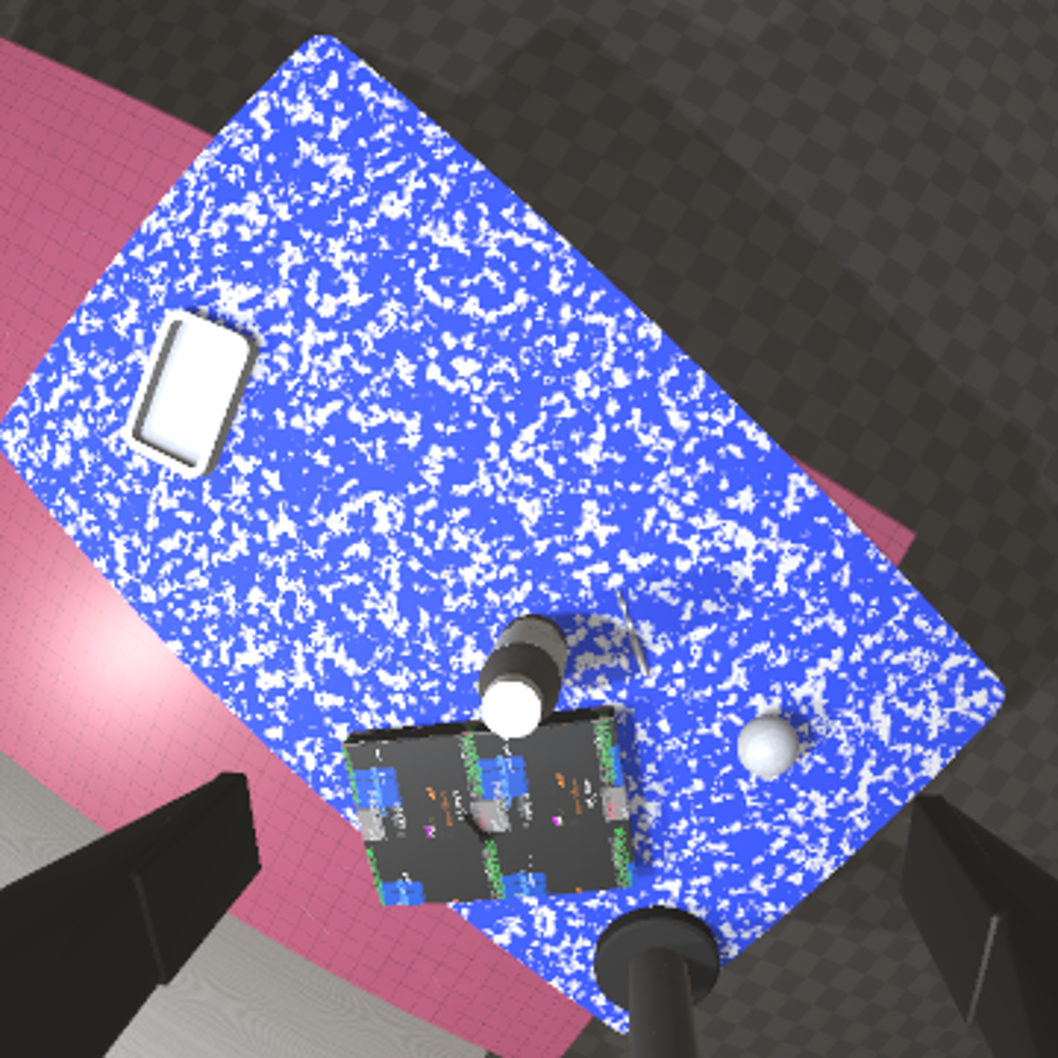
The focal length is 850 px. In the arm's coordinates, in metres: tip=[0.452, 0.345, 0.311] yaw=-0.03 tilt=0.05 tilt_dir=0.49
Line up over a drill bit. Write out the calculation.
Drill bit: pixel (633, 636)
Spot straight below the gripper: (600, 536)
Offset right in the picture ≈ 0.021 m
Offset up in the picture ≈ -0.062 m
Picture right, in the arm's axes = (cos(yaw), sin(yaw)) = (cos(-0.03), sin(-0.03)) = (1.000, -0.030)
Picture up, in the arm's axes = (-sin(yaw), cos(yaw)) = (0.030, 1.000)
Move = offset right · picture right + offset up · picture up = 0.021 · (1.000, -0.030) + (-0.062) · (0.030, 1.000) = (0.019, -0.063) m
Target = tip + move = (0.452, 0.345) + (0.019, -0.063) = (0.471, 0.282) m
Length of the move = √(0.019² + (-0.063)²) = 0.066 m
Lined up to begin with (within 0.02 m)? 0.066 ≥ 0.02, so no
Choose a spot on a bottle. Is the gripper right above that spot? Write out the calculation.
Bottle: pixel (524, 674)
Spot straight below the gripper: (600, 536)
Offset right in the picture ≈ -0.037 m
Offset up in the picture ≈ -0.059 m
Picture right, in the arm's axes = (cos(yaw), sin(yaw)) = (cos(-0.03), sin(-0.03)) = (1.000, -0.030)
Picture up, in the arm's axes = (-sin(yaw), cos(yaw)) = (0.030, 1.000)
Move = offset right · picture right + offset up · picture up = -0.037 · (1.000, -0.030) + (-0.059) · (0.030, 1.000) = (-0.039, -0.058) m
Target = tip + move = (0.452, 0.345) + (-0.039, -0.058) = (0.413, 0.287) m
Length of the move = √((-0.039)² + (-0.058)²) = 0.070 m
Lined up (within 0.02 m)? 0.070 ≥ 0.02, so no
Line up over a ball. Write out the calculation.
Ball: pixel (768, 745)
Spot straight below the gripper: (600, 536)
Offset right in the picture ≈ 0.105 m
Offset up in the picture ≈ -0.124 m
Picture right, in the arm's axes = (cos(yaw), sin(yaw)) = (cos(-0.03), sin(-0.03)) = (1.000, -0.030)
Picture up, in the arm's axes = (-sin(yaw), cos(yaw)) = (0.030, 1.000)
Move = offset right · picture right + offset up · picture up = 0.105 · (1.000, -0.030) + (-0.124) · (0.030, 1.000) = (0.101, -0.127) m
Target = tip + move = (0.452, 0.345) + (0.101, -0.127) = (0.553, 0.218) m
Length of the move = √(0.101² + (-0.127)²) = 0.162 m
Lined up to begin with (within 0.02 m)? 0.162 ≥ 0.02, so no
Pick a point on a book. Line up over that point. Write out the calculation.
Book: pixel (509, 797)
Spot straight below the gripper: (600, 536)
Offset right in the picture ≈ -0.056 m
Offset up in the picture ≈ -0.165 m
Picture right, in the arm's axes = (cos(yaw), sin(yaw)) = (cos(-0.03), sin(-0.03)) = (1.000, -0.030)
Picture up, in the arm's axes = (-sin(yaw), cos(yaw)) = (0.030, 1.000)
Move = offset right · picture right + offset up · picture up = -0.056 · (1.000, -0.030) + (-0.165) · (0.030, 1.000) = (-0.061, -0.163) m
Target = tip + move = (0.452, 0.345) + (-0.061, -0.163) = (0.391, 0.182) m
Length of the move = √((-0.061)² + (-0.163)²) = 0.174 m
Lined up to begin with (within 0.02 m)? 0.174 ≥ 0.02, so no
